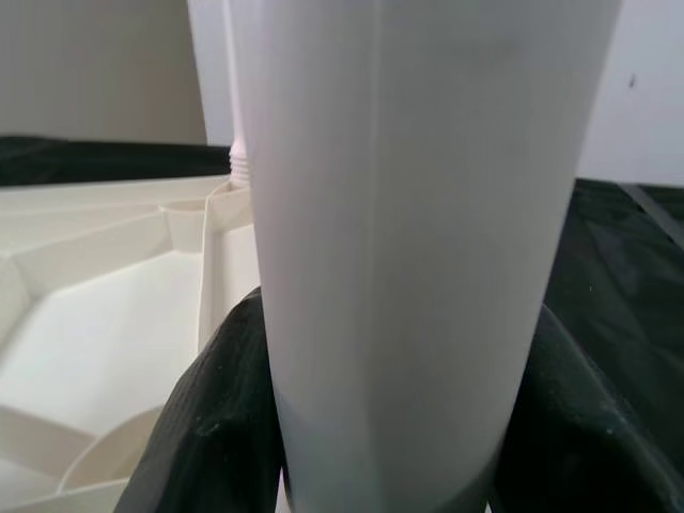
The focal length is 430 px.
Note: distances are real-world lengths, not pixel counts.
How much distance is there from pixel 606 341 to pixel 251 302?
0.23 m

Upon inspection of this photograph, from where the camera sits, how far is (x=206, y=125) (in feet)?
2.00

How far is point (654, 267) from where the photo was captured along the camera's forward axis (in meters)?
0.31

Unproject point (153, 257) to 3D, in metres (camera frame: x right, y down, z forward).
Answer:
(-0.136, 0.004, 0.308)

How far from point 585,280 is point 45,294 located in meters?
0.35

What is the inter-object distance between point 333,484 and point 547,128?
0.178 ft

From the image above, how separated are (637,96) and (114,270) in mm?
526

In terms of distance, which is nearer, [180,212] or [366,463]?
[366,463]

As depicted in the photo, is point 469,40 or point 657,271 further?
point 657,271

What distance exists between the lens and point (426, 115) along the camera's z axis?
47 millimetres

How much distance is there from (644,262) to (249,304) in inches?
13.55

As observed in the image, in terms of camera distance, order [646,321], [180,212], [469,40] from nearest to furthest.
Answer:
[469,40], [646,321], [180,212]

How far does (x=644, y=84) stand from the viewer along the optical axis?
17.73 inches

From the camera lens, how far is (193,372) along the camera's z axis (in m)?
0.06

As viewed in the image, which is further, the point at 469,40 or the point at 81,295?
the point at 81,295

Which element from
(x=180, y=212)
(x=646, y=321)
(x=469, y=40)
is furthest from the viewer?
(x=180, y=212)

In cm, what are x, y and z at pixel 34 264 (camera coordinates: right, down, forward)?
(-19.2, 0.8, 26.7)

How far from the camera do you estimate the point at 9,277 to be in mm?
257

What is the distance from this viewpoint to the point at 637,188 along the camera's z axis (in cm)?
47.4

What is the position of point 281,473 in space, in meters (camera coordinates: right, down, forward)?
(-0.009, 0.034, 0.066)

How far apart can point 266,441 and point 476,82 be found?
0.173 feet

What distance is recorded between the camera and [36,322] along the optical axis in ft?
0.76

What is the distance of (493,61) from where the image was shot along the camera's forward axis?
0.147ft
